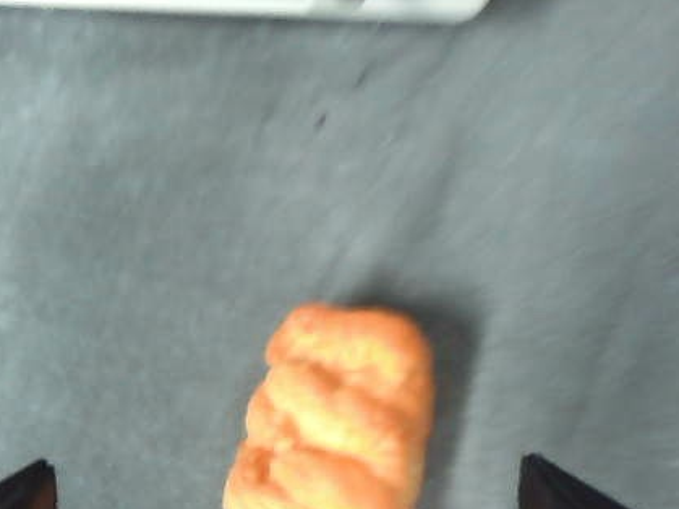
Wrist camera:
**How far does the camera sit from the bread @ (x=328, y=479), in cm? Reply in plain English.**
From the viewpoint of this photo, the bread @ (x=328, y=479) is 20.2 centimeters away.

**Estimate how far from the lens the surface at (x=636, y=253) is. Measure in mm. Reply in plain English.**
The distance between the lens and the surface at (x=636, y=253) is 242 millimeters.

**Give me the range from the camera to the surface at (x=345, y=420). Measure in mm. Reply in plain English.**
In camera coordinates, the surface at (x=345, y=420) has a depth of 209 millimeters.

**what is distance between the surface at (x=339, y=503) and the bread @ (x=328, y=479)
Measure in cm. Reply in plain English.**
Between the surface at (x=339, y=503) and the bread @ (x=328, y=479), the distance is 0.7 centimeters.

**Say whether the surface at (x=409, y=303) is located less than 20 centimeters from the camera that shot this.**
No.

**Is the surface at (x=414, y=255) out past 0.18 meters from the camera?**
Yes.

